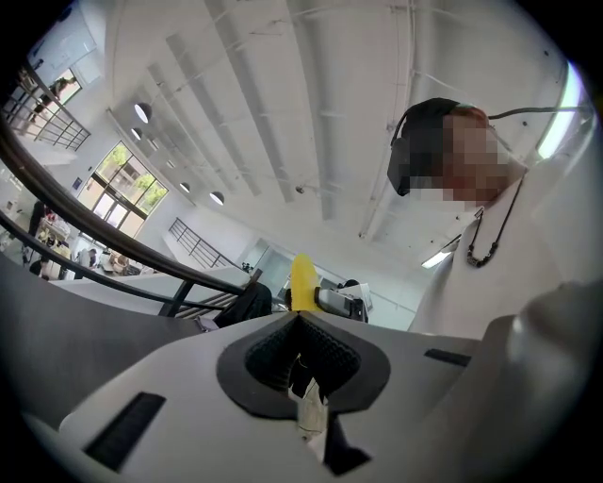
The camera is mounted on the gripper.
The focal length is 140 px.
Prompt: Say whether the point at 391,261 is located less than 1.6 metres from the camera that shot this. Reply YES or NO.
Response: NO

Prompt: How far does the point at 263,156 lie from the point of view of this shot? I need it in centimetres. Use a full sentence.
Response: The z-distance from the camera to the point at 263,156 is 251.9 centimetres.

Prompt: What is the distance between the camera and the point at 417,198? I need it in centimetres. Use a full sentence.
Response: Along the camera's viewing axis, the point at 417,198 is 157.6 centimetres out.

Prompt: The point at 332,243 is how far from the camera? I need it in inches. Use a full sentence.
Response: In this image, the depth of the point at 332,243 is roughly 125.8 inches.

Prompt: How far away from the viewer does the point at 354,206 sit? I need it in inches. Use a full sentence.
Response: Looking through the camera, the point at 354,206 is about 96.2 inches away.

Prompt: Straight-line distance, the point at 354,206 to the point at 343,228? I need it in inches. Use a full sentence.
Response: A straight line from the point at 354,206 to the point at 343,228 would be 29.4 inches long.

